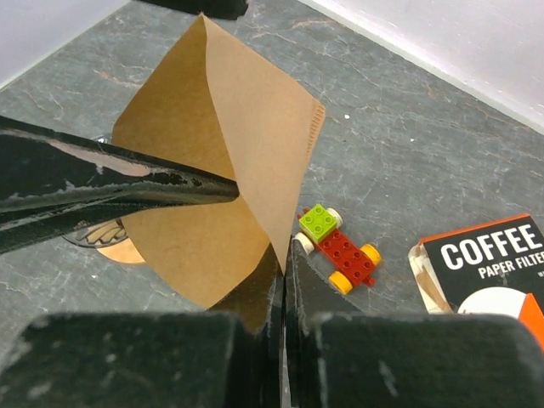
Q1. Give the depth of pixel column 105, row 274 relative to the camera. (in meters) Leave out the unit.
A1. 0.462

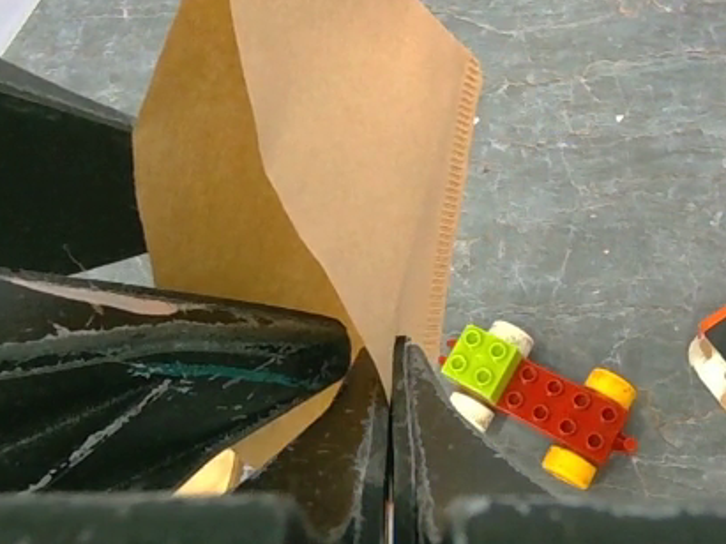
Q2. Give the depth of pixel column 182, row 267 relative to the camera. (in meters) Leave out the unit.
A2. 0.128

